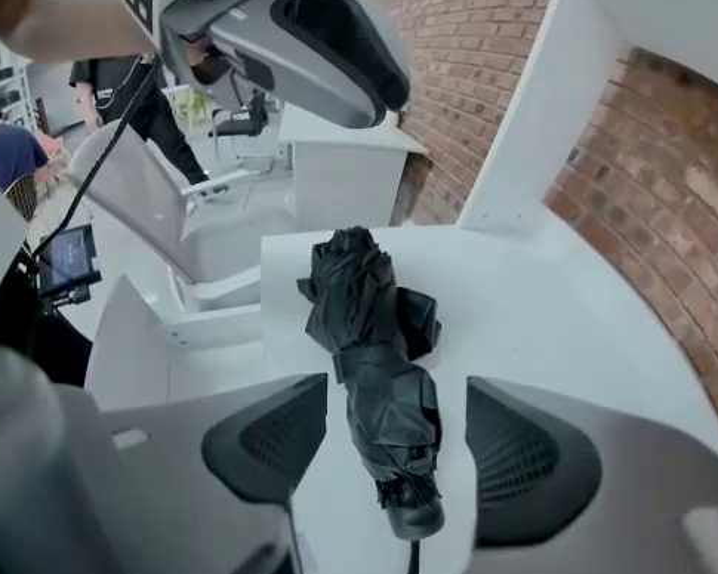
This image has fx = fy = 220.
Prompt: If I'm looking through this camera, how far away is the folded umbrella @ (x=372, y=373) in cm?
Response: From where the picture was taken, the folded umbrella @ (x=372, y=373) is about 15.7 centimetres away.

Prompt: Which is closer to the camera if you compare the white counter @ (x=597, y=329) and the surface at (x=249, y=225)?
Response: Checking the white counter @ (x=597, y=329) against the surface at (x=249, y=225), the one with less depth is the white counter @ (x=597, y=329).

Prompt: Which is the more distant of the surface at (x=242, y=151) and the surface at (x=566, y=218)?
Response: Comparing the surface at (x=566, y=218) and the surface at (x=242, y=151), the more distant object is the surface at (x=242, y=151).

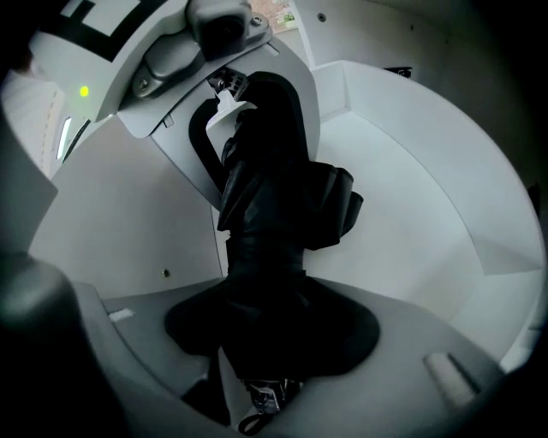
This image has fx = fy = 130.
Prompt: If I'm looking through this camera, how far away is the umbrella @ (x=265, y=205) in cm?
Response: From where the picture was taken, the umbrella @ (x=265, y=205) is about 8.7 centimetres away.

